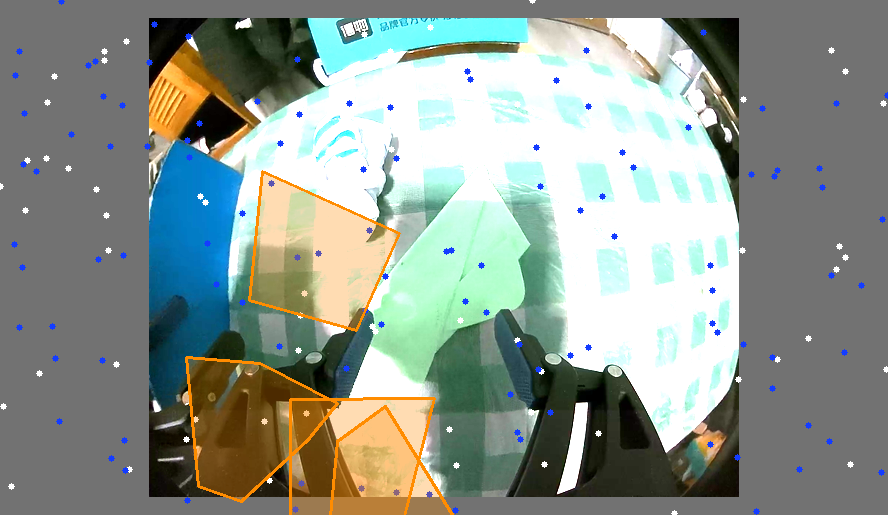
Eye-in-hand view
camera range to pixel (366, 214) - 5.0 inches
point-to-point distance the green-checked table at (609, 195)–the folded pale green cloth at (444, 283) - 5.7 inches
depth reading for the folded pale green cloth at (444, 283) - 5.7 inches
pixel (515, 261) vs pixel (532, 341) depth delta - 2.2 inches
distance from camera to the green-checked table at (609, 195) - 5.2 inches
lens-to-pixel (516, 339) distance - 3.4 inches
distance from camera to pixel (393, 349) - 5.5 inches
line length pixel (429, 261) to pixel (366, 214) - 2.0 inches
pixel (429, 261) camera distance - 5.8 inches
